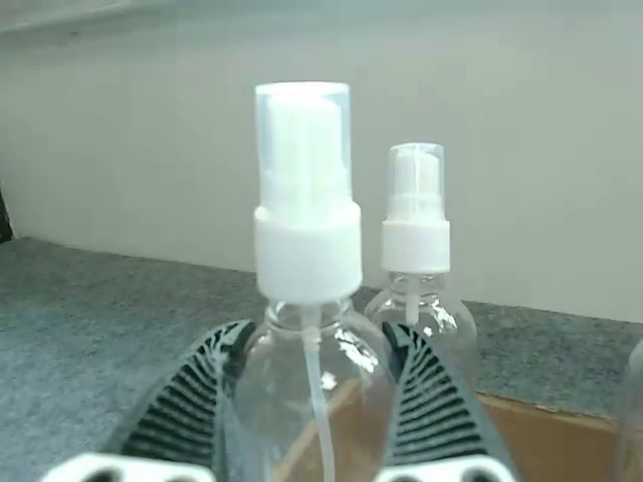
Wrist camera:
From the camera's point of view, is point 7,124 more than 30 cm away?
yes
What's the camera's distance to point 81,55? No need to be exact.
approx. 44 cm
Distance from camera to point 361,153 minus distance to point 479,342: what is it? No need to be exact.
approx. 6 cm
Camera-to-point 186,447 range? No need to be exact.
approx. 8 cm
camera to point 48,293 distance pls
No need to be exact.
approx. 42 cm
